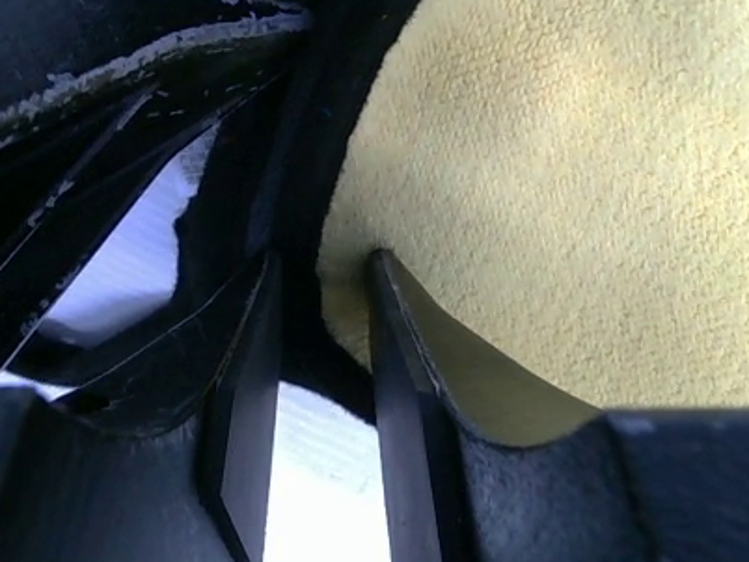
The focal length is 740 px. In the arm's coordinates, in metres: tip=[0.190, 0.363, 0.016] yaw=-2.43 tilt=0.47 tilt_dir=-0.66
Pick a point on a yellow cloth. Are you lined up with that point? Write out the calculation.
Yellow cloth: pixel (634, 140)
Spot straight below the gripper: (324, 269)
Gap right in the image ≈ 0.054 m
Gap up in the image ≈ 0.032 m
Image right, in the arm's axes = (cos(yaw), sin(yaw)) = (cos(-2.43), sin(-2.43)) = (-0.757, -0.653)
Image up, in the arm's axes = (-sin(yaw), cos(yaw)) = (0.653, -0.757)
Move = gap right * image right + gap up * image up = 0.054 * (-0.757, -0.653) + 0.032 * (0.653, -0.757) = (-0.020, -0.059) m
Target = tip + move = (0.190, 0.363) + (-0.020, -0.059) = (0.170, 0.304) m
Length of the move = sqrt((-0.020)^2 + (-0.059)^2) = 0.062 m
Lined up (within 0.02 m)? 0.062 >= 0.02, so no
